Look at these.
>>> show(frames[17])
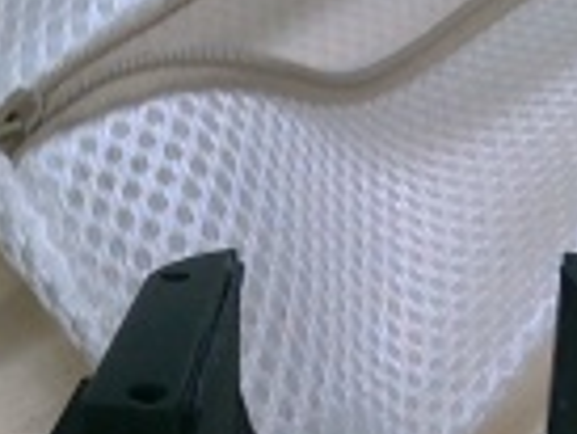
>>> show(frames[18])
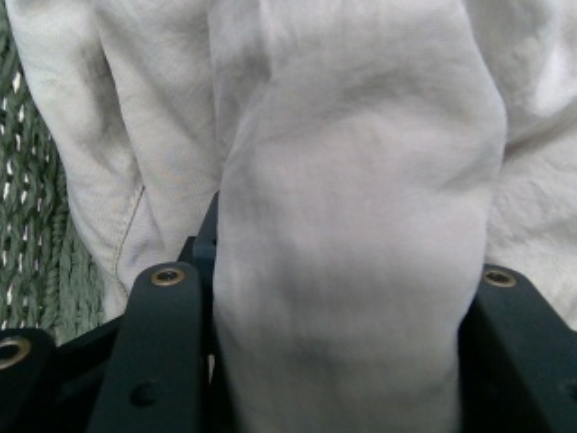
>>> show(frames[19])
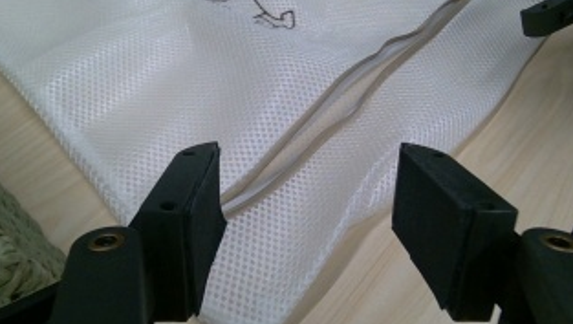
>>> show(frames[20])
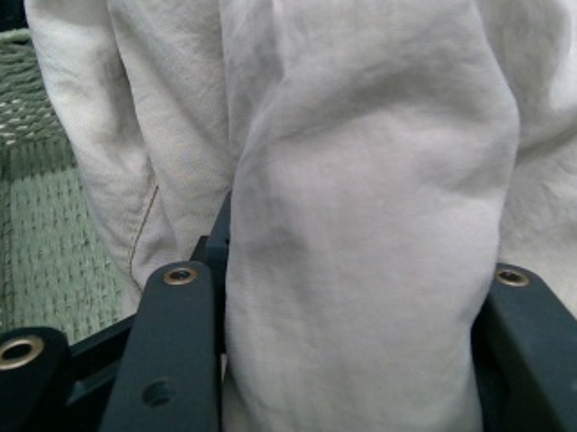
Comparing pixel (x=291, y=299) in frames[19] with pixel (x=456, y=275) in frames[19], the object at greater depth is pixel (x=291, y=299) in frames[19].
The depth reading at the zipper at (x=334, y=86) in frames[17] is 6.9 inches.
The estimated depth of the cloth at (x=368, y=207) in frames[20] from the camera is 2.5 inches.
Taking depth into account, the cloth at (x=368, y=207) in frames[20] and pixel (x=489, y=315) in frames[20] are 1.2 inches apart.
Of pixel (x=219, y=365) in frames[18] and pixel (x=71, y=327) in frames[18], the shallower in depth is pixel (x=219, y=365) in frames[18].
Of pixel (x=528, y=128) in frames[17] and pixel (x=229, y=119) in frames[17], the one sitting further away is pixel (x=528, y=128) in frames[17].
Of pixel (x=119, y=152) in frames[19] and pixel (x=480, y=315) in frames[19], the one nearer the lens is pixel (x=480, y=315) in frames[19].
